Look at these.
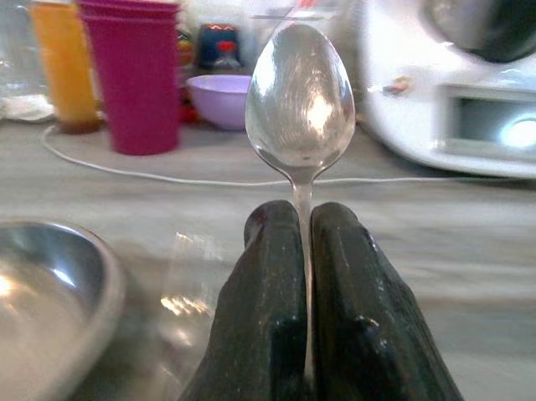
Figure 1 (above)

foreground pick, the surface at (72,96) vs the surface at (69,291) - The surface at (69,291)
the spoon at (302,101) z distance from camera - 12.5 centimeters
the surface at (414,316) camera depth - 6.0 centimeters
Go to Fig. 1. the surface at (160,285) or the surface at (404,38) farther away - The surface at (404,38)
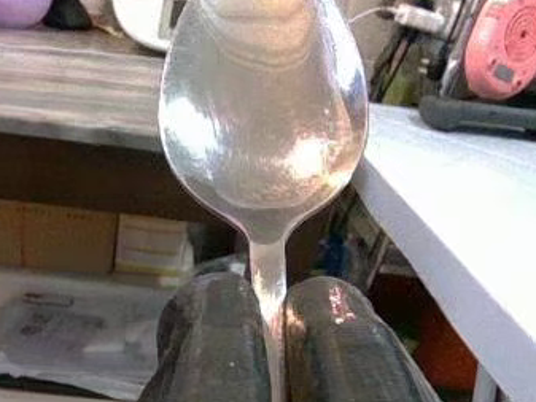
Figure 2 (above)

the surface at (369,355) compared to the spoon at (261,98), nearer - The surface at (369,355)
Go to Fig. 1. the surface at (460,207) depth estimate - 32.9 centimeters
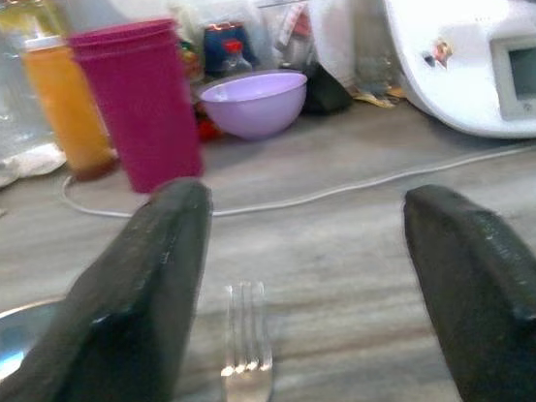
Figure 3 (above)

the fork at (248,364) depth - 20.3 centimeters
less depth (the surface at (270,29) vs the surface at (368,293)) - The surface at (368,293)
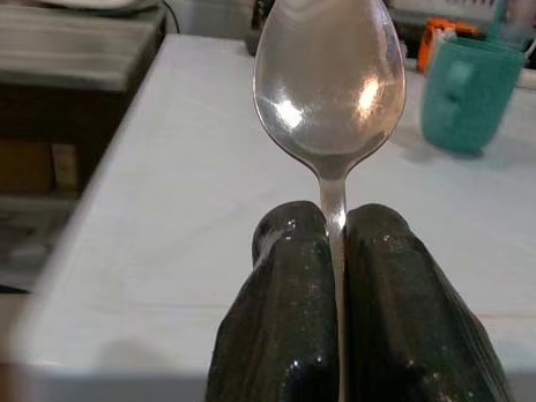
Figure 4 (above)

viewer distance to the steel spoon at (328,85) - 12.2 centimeters
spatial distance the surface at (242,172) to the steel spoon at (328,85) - 22.4 centimeters
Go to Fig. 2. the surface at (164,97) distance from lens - 12.7 centimeters
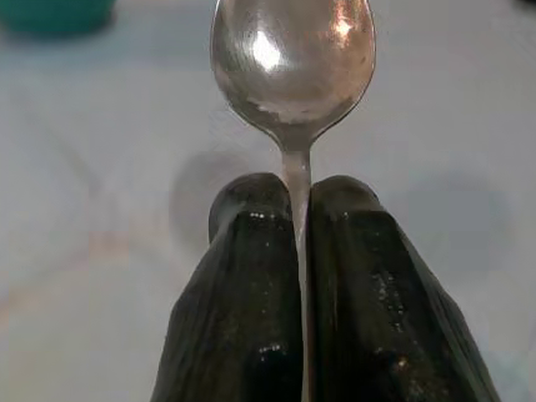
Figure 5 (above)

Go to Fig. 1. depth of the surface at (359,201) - 32.5 centimeters
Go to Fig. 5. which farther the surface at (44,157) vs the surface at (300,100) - The surface at (44,157)
